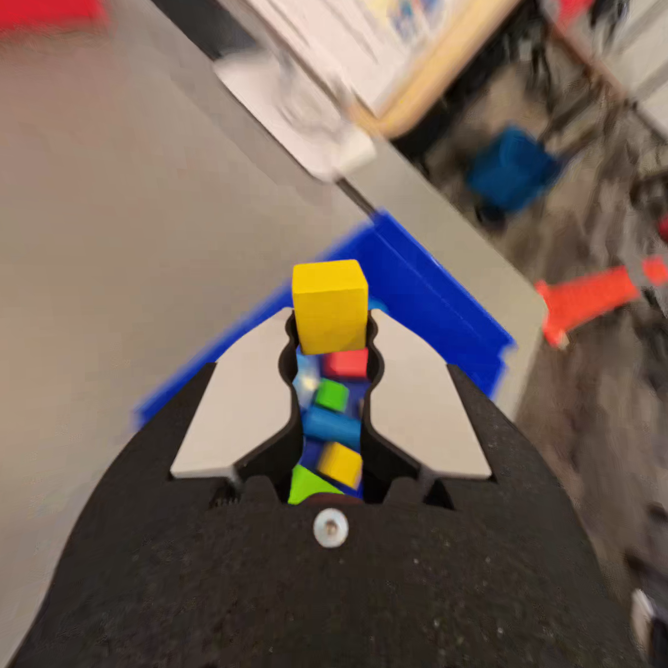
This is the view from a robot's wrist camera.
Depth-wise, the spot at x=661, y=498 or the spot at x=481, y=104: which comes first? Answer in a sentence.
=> That would be the spot at x=661, y=498.
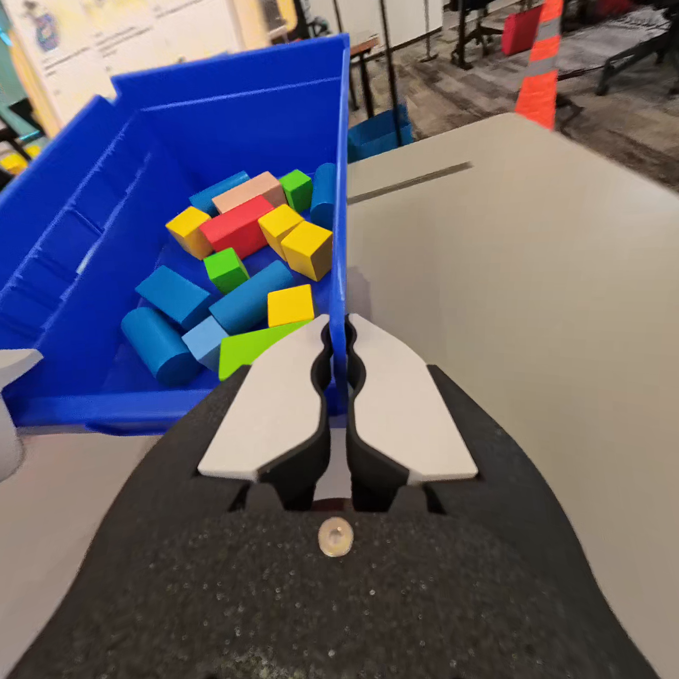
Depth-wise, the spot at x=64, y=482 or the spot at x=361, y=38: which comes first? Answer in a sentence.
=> That would be the spot at x=64, y=482.
